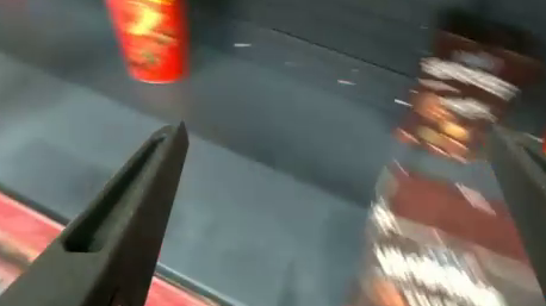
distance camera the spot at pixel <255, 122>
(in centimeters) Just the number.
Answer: 43.6
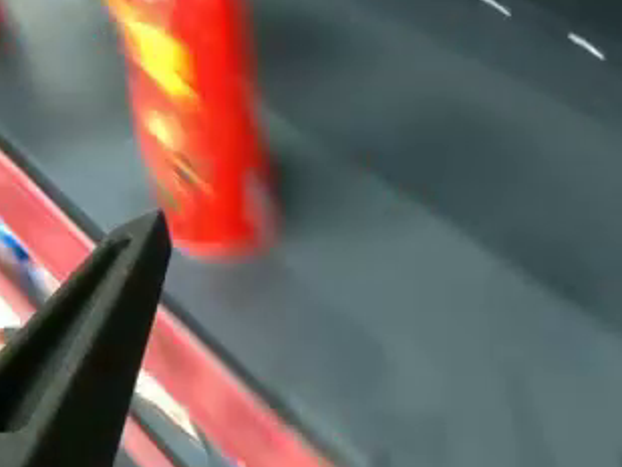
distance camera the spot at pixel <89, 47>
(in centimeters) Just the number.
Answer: 49.6
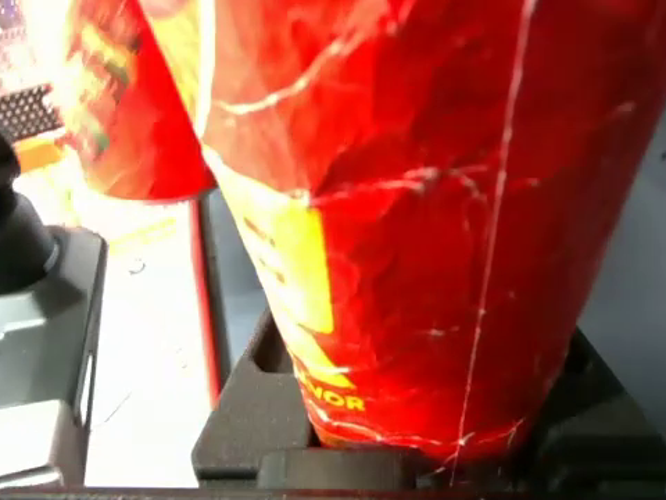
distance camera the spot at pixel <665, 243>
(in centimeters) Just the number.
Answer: 24.9
